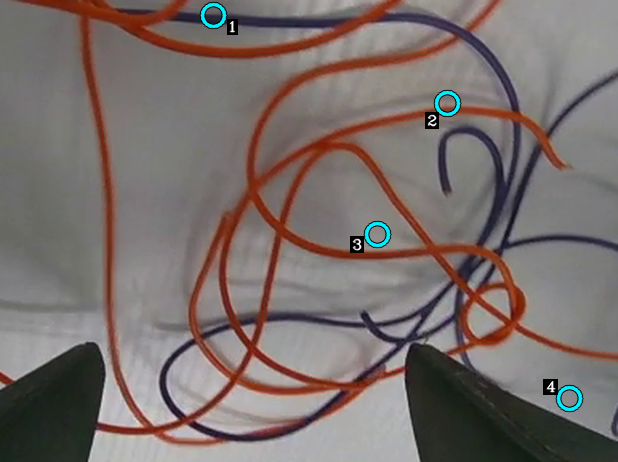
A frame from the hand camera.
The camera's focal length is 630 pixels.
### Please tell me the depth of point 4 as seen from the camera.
22.1 cm

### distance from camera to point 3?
16.4 cm

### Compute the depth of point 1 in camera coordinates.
12.8 cm

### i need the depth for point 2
15.2 cm

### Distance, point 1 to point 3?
6.8 cm

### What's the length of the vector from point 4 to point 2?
12.6 cm

